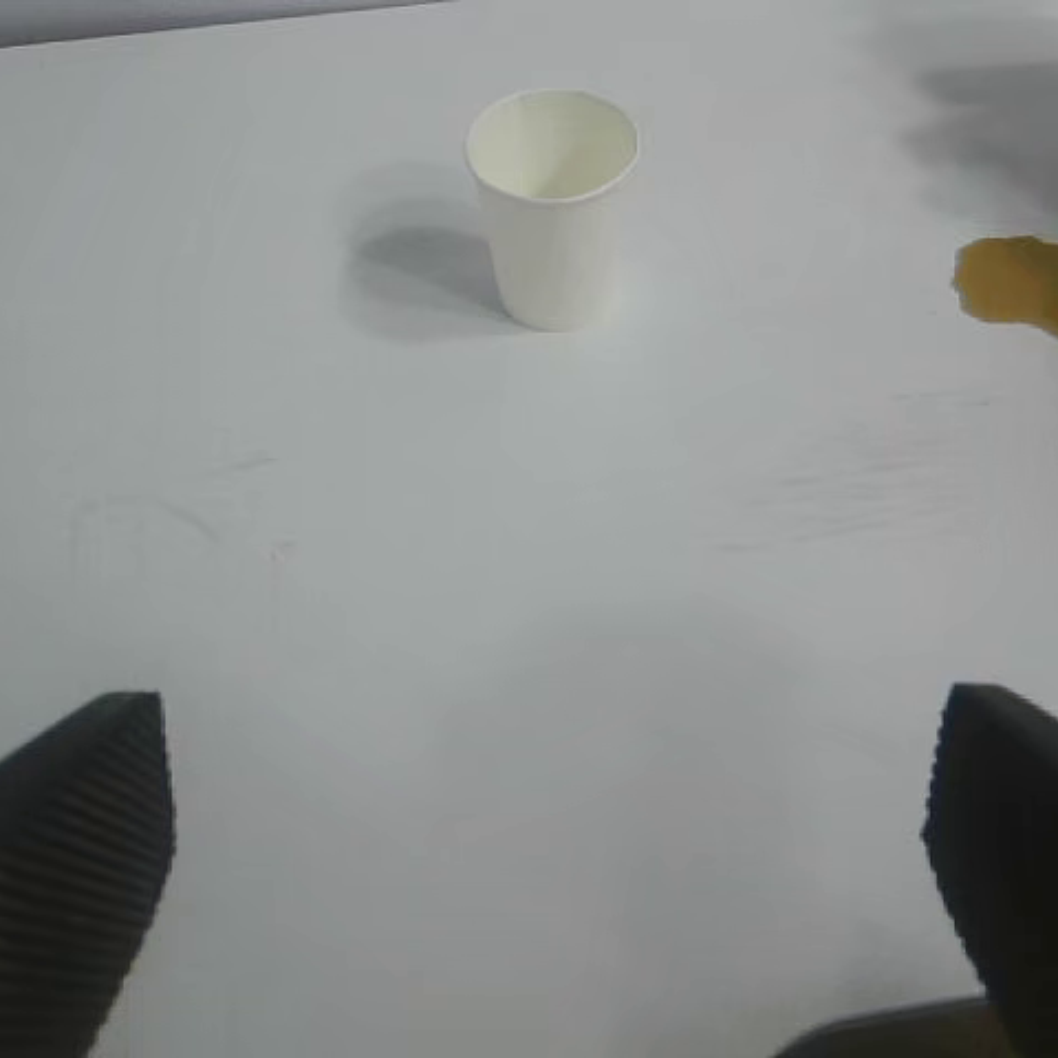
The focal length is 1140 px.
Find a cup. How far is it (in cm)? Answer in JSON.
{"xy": [552, 155], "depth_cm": 49.7}
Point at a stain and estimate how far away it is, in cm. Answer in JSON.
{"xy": [1012, 281], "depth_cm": 52.4}
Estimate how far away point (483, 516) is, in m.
0.45
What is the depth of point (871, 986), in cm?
33.8
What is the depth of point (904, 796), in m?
0.37
